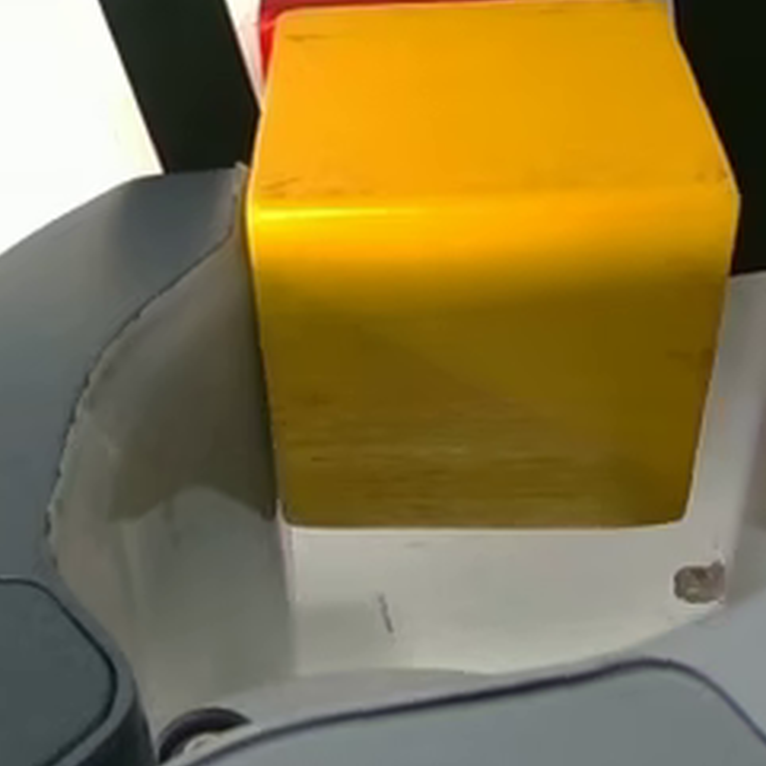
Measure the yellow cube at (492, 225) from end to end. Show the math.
True size ≈ 5.1 cm
Edges: (492, 1), (492, 522)
Size in pixels = 522 − 1 = 521 px
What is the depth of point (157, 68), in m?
0.187
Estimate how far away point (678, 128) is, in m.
0.104
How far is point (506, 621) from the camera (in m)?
0.261
